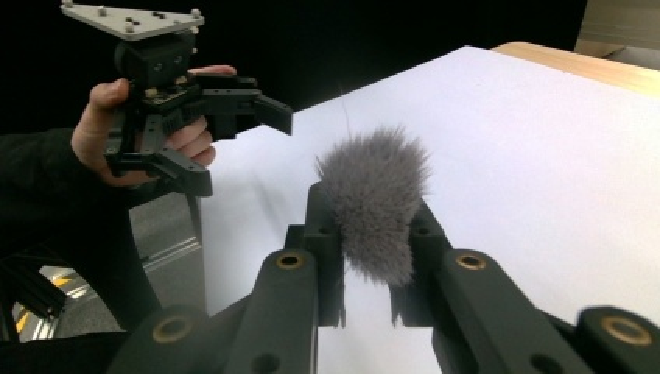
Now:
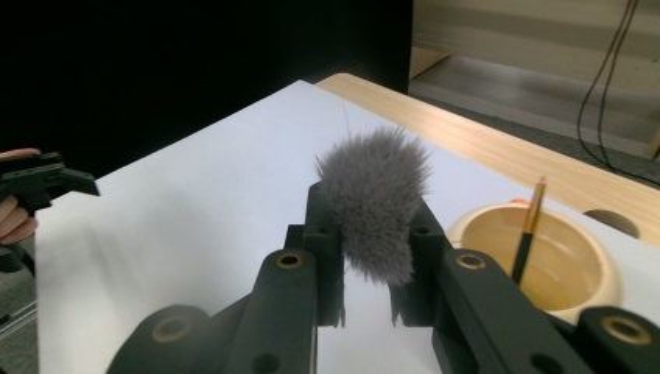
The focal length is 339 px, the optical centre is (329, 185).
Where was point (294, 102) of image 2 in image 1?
[466, 66]
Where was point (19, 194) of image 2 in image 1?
[211, 116]
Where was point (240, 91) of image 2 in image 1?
[379, 69]
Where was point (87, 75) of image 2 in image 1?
[246, 40]
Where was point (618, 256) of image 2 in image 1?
out of view
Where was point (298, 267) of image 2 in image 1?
on the gripper
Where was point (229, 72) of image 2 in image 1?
[371, 48]
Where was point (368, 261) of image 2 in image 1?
on the gripper
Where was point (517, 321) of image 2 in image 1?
on the gripper
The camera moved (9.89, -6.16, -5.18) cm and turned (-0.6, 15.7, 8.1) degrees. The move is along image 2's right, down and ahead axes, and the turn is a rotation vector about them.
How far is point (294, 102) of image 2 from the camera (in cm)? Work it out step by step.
Match in image 1: (466, 66)
Lens distortion: small
Corrected for the turn = (466, 66) rotated by (0.6, -15.7, -8.1) degrees = (350, 59)
Shift in x = 350 - 294 = 56 px
Pixels from centre = 350 - 329 = 21 px
Depth = (focal length * move right - pixels from centre * move ahead) / shift = (339 * 9.89 - 21 * (-5.18)) / 56 = (3352.71 - (-108.78)) / 56 = 3461.49 / 56 = 61.8 cm
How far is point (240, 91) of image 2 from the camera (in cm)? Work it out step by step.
Match in image 1: (379, 69)
Lens distortion: small
Corrected for the turn = (379, 69) rotated by (0.6, -15.7, -8.1) degrees = (269, 65)
Shift in x = 269 - 240 = 29 px
Pixels from centre = 269 - 329 = -60 px
Depth = (focal length * move right - pixels from centre * move ahead) / shift = (339 * 9.89 - (-60) * (-5.18)) / 29 = (3352.71 - 310.8) / 29 = 3041.91 / 29 = 104.9 cm
